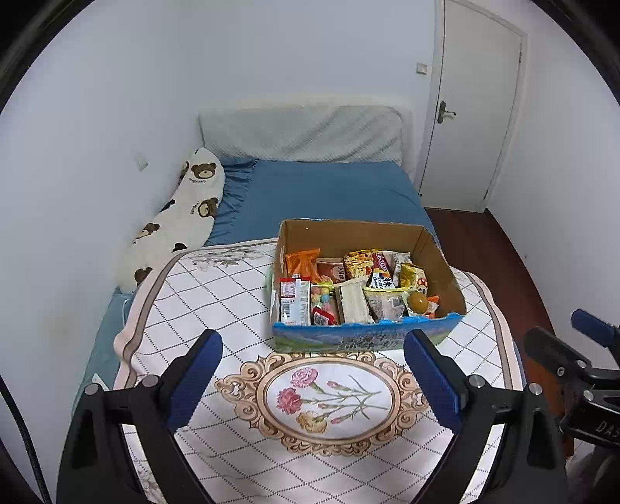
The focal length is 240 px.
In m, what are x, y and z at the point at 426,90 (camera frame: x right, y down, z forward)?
(0.826, -1.206, 1.206)

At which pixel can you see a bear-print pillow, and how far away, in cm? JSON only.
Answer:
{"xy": [186, 209], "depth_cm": 118.5}

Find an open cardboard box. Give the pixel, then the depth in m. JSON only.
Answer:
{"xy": [442, 268], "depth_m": 0.430}

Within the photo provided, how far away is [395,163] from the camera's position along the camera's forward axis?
161.5 centimetres

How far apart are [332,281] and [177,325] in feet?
1.103

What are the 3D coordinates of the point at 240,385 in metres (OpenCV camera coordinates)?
(-0.126, 0.227, 0.382)

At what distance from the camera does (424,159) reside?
5.433ft

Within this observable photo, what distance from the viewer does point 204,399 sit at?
357 mm

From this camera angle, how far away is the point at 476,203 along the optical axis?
6.295 feet

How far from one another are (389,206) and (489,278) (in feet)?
3.478

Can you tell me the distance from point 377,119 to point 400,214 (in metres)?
0.773

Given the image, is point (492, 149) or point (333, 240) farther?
point (492, 149)

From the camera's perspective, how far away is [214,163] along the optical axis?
1406 mm

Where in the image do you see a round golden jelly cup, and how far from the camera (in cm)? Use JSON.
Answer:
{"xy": [417, 301], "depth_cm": 39.3}

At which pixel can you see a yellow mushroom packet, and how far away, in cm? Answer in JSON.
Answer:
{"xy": [415, 277], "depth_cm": 44.5}

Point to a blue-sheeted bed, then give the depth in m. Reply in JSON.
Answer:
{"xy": [329, 190], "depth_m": 1.356}

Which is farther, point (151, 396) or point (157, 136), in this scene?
point (157, 136)

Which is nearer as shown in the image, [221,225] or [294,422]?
[294,422]

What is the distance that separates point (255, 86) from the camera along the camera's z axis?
1294mm

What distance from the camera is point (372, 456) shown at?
0.979ft

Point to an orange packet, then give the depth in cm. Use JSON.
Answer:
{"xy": [302, 262], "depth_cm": 51.3}

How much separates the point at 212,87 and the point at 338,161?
1.114 m

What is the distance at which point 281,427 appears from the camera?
342 mm
